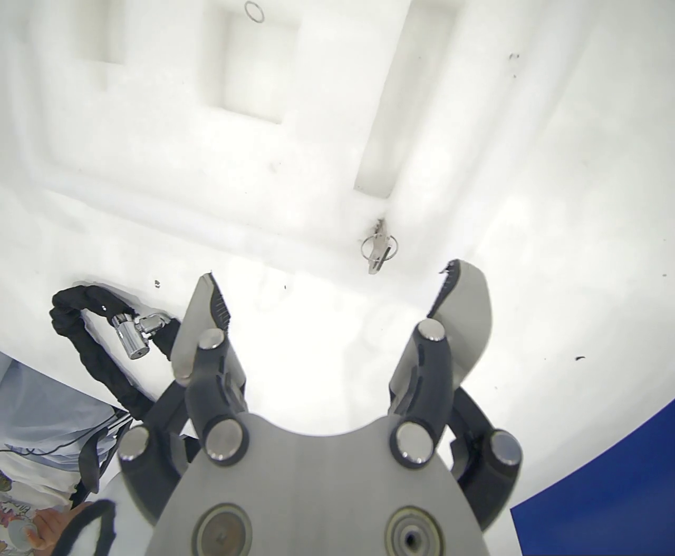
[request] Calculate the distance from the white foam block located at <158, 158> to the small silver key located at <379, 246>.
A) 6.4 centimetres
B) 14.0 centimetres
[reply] B
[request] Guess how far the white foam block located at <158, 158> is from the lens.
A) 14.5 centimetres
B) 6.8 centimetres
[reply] A
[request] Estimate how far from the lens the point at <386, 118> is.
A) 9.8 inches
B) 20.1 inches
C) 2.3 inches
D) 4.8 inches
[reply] D
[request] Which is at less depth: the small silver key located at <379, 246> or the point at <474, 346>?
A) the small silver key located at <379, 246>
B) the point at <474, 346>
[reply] B
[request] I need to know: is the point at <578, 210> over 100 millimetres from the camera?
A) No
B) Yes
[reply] B
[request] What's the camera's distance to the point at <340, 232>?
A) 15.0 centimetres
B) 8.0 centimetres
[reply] A
